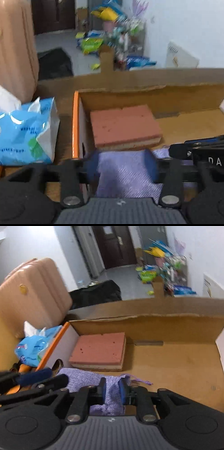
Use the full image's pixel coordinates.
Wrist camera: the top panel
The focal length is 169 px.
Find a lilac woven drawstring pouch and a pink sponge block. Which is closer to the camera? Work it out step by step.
Lilac woven drawstring pouch: at (127, 176), depth ≈ 17.5 cm
Pink sponge block: at (125, 126), depth ≈ 25.1 cm
Comparison: 17.5 < 25.1
Answer: lilac woven drawstring pouch
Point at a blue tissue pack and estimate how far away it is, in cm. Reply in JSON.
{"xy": [14, 133], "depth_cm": 19.5}
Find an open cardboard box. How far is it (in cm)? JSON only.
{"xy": [145, 92], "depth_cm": 28.1}
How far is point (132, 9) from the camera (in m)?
2.05
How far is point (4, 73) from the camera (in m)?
0.24
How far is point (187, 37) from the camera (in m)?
1.12
